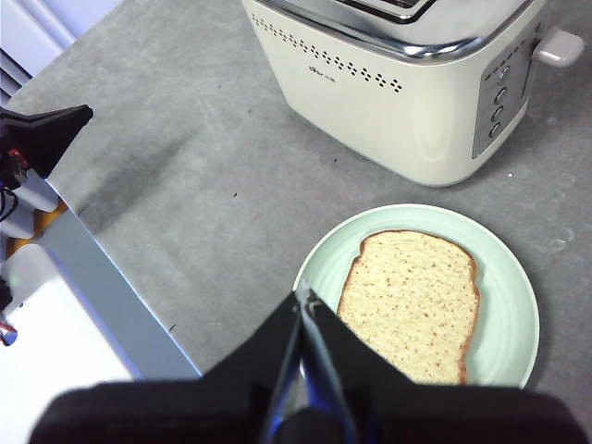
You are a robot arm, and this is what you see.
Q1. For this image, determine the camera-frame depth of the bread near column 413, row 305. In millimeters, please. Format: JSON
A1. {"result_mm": 350}

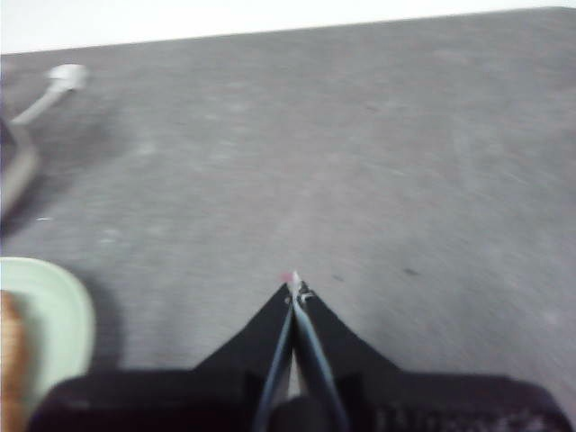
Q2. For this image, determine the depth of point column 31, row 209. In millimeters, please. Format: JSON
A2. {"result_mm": 387}

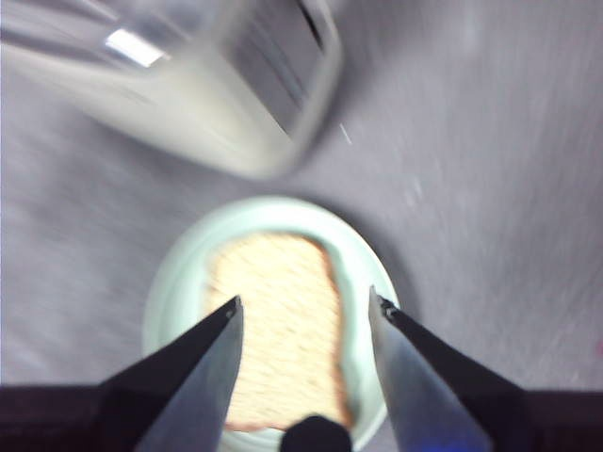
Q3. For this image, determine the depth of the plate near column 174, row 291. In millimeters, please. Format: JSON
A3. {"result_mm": 350}

